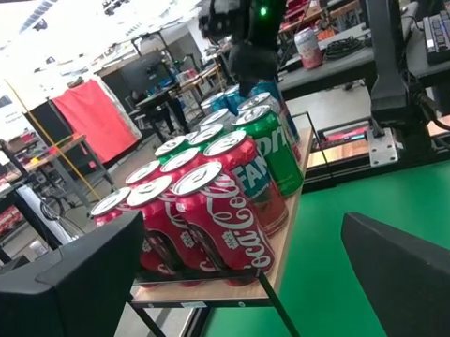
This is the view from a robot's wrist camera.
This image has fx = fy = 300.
[request] To place a caption next to the red cola can at pixel column 179, row 249 inside the gap between the red cola can at pixel column 179, row 249 and the gripper, should it sit to the right or left of the red cola can at pixel column 179, row 249?
A) left
B) right
[reply] B) right
[request] In the camera's view, should the gripper head right or left to get from the green can at pixel column 258, row 122 to the silver lid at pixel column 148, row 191?
A) right
B) left
[reply] B) left
[request] Would a hand coming straight in from the right edge of the frame pass the silver lid's horizontal position before reaching the green can at pixel column 258, row 122's?
A) no
B) yes
[reply] A) no
